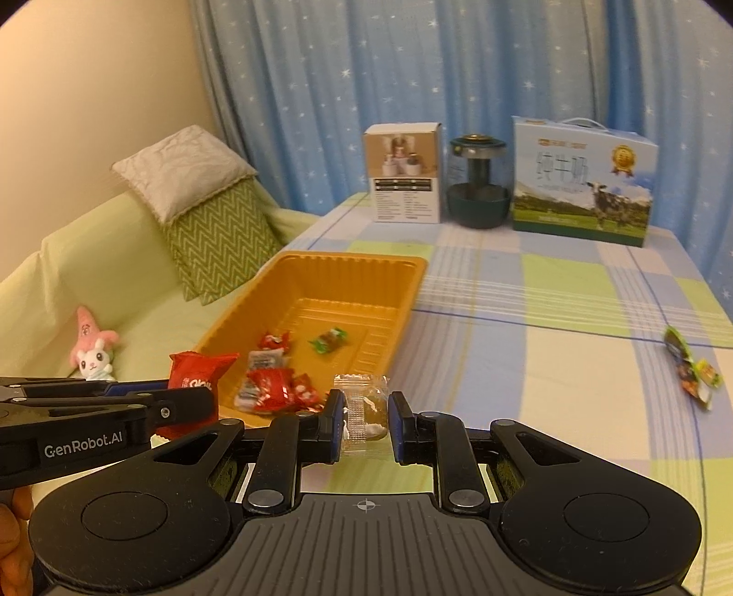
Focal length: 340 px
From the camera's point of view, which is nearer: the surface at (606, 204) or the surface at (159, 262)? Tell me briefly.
Going with the surface at (606, 204).

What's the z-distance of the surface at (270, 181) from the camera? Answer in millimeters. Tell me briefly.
1401 mm or so.

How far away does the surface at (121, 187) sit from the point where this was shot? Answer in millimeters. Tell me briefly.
1052 mm from the camera.

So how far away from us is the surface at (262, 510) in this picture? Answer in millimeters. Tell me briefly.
About 53 mm from the camera.

